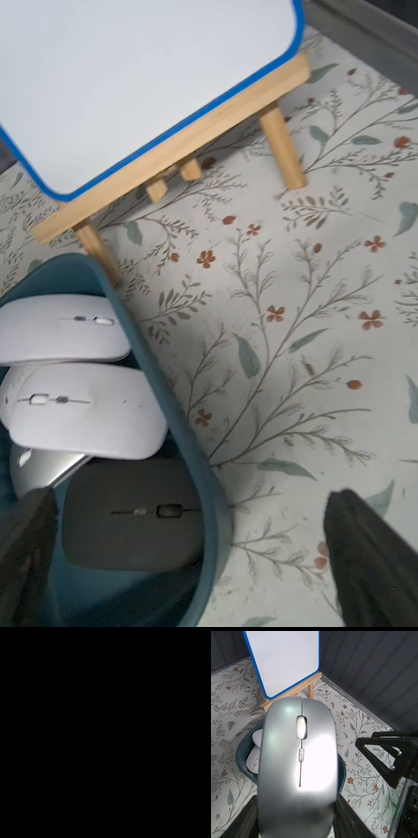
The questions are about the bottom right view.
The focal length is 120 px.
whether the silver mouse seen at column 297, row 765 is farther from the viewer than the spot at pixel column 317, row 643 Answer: No
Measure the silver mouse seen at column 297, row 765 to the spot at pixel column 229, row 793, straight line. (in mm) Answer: About 279 mm
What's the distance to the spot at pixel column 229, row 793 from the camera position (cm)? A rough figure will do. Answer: About 25 cm
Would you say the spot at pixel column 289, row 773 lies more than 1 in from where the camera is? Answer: Yes
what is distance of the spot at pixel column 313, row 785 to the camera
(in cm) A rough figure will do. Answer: About 8 cm
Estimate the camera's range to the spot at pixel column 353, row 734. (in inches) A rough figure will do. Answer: About 17 in
